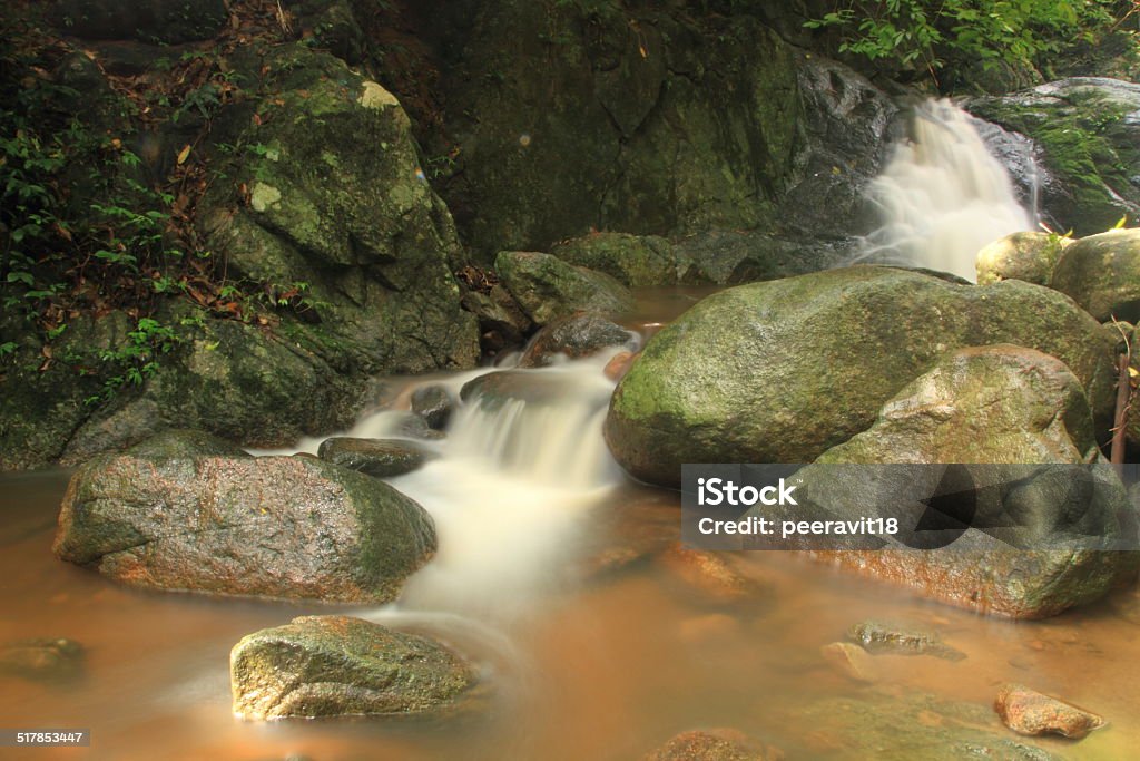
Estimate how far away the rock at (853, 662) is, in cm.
352.5
